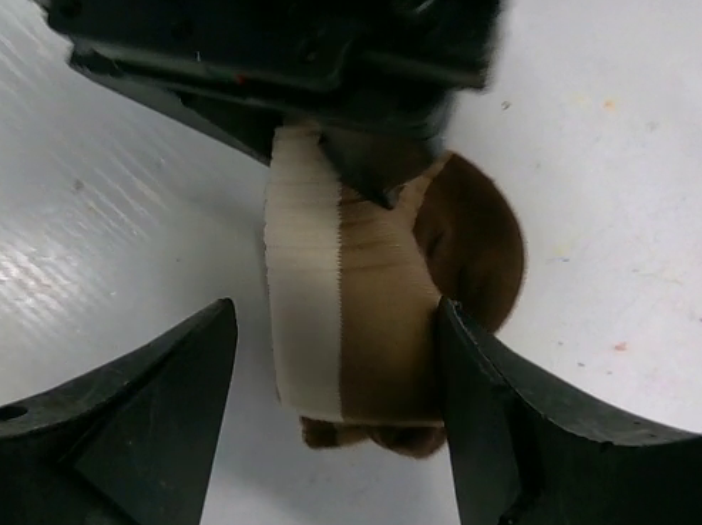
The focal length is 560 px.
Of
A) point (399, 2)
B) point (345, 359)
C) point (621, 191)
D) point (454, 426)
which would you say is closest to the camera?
point (399, 2)

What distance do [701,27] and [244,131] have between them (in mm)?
193

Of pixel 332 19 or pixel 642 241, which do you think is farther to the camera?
pixel 642 241

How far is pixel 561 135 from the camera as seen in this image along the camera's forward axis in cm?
20.2

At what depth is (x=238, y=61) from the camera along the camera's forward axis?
76 millimetres

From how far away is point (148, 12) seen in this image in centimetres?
7.9

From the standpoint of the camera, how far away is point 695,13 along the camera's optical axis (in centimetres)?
21.3

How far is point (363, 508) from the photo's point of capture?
19.5 cm

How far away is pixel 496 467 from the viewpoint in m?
0.084

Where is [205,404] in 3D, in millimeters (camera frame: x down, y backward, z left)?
(31, -122, 32)

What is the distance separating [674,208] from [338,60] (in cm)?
19.5

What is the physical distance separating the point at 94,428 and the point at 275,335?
75 millimetres

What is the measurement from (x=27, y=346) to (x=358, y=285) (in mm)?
101

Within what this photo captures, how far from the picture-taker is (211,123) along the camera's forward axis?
0.118 m

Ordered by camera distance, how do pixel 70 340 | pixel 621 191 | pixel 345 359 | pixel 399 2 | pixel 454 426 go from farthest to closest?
pixel 621 191, pixel 70 340, pixel 345 359, pixel 454 426, pixel 399 2

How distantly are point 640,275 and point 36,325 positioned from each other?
21.2 cm

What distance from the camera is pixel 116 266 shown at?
0.168m

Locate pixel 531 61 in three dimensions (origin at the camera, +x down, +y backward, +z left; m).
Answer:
(-0.072, -0.197, -0.064)

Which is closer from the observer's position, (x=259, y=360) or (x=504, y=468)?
(x=504, y=468)

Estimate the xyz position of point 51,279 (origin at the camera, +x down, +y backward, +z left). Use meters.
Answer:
(0.005, -0.164, 0.088)

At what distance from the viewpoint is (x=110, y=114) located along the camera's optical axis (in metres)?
0.164

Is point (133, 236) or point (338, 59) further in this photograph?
point (133, 236)

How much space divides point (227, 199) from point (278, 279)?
1.77 inches
